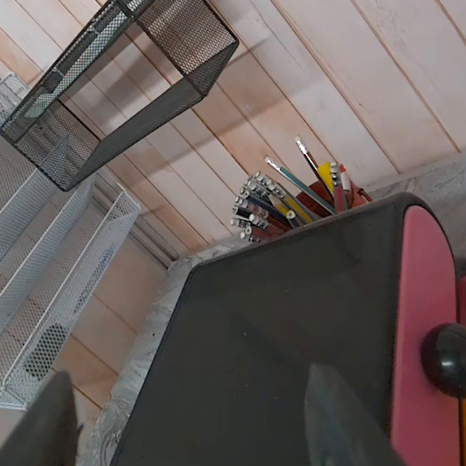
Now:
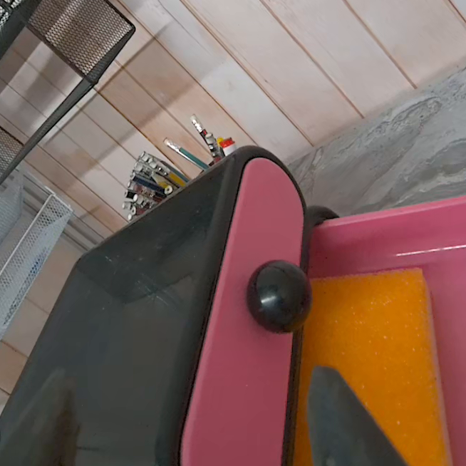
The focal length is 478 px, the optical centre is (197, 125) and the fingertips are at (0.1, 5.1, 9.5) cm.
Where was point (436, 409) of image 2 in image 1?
out of view
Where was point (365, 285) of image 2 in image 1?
out of view
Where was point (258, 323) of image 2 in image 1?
[434, 386]
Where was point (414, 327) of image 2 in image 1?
out of view
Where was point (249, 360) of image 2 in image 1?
[432, 424]
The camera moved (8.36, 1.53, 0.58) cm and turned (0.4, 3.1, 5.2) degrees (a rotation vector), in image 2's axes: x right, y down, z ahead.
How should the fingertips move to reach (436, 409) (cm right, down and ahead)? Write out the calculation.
Same point in image 1: out of view, so can't triangulate
Depth ~ 21.9 cm
Right of the camera ~ 11.0 cm
Down from the camera ~ 12.2 cm
Offset = (right, down, depth) - fingertips = (11.0, 12.2, 21.9) - (0.1, 5.1, 9.5) = (10.9, 7.1, 12.4) cm
Between the fingers? no
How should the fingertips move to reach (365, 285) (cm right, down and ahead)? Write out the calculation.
Same point in image 1: out of view, so can't triangulate
Depth ~ 28.0 cm
Right of the camera ~ 9.9 cm
Down from the camera ~ 8.8 cm
Offset = (right, down, depth) - fingertips = (9.9, 8.8, 28.0) - (0.1, 5.1, 9.5) = (9.8, 3.7, 18.5) cm
Between the fingers? no
